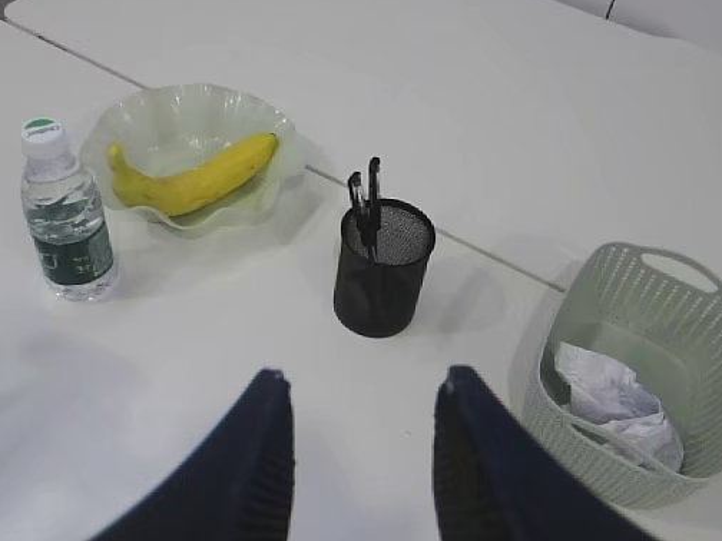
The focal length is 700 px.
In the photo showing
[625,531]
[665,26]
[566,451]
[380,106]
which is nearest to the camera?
[625,531]

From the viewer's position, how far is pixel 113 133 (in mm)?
738

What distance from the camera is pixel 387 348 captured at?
65.1 centimetres

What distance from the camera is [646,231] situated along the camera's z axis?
0.789 meters

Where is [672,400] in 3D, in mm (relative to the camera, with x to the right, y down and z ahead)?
(281, 117, 641)

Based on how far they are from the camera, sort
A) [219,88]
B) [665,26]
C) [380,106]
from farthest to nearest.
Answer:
[665,26], [380,106], [219,88]

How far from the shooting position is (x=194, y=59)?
920mm

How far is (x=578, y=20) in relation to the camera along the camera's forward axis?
108.4cm

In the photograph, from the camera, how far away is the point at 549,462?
3.44 inches

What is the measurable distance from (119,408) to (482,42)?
726mm

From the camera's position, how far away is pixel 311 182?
2.586 ft

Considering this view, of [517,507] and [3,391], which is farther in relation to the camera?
[3,391]

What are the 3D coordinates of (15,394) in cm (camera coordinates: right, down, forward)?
(-28.2, 10.0, 58.5)

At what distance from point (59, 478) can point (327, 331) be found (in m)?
0.247

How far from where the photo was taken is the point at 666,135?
91.0 centimetres

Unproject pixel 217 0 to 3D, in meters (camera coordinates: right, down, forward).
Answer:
(-0.211, -0.396, 1.023)

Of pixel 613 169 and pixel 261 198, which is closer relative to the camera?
pixel 261 198

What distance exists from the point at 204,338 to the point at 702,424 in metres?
0.437

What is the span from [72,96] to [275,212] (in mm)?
307

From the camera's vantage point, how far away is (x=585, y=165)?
2.806 feet

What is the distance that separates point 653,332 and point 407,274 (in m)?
0.262

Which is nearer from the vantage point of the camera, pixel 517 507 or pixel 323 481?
pixel 517 507

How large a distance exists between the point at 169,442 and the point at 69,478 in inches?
2.96
